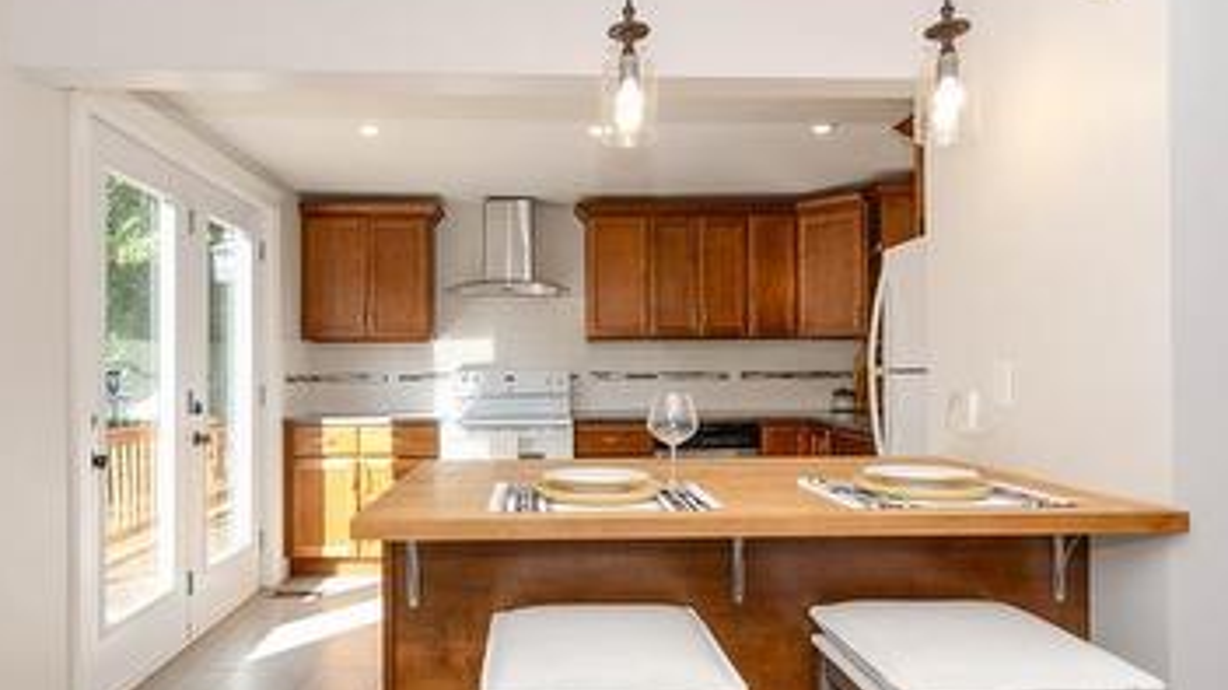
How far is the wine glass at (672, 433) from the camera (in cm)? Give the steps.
Opposite edges: (651, 402), (680, 480)
Real size ≈ 18.0 cm
Apparent size = √((680 - 651)² + (480 - 402)²) = 83 px
Focal length ≈ 920 px
Depth = focal length × real size / apparent size = 920 × 18.0 / 83 = 199.5 cm
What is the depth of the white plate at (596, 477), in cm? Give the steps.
Opposite edges: (542, 478), (651, 478)
Real size ≈ 22.2 cm
Apparent size = 651 - 542 = 109 px
Depth = focal length × real size / apparent size = 920 × 22.2 / 109 = 187.4 cm
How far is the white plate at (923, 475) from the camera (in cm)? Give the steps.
Opposite edges: (862, 472), (983, 478)
Real size ≈ 24.8 cm
Apparent size = √((983 - 862)² + (478 - 472)²) = 121 px
Depth = focal length × real size / apparent size = 920 × 24.8 / 121 = 188.6 cm
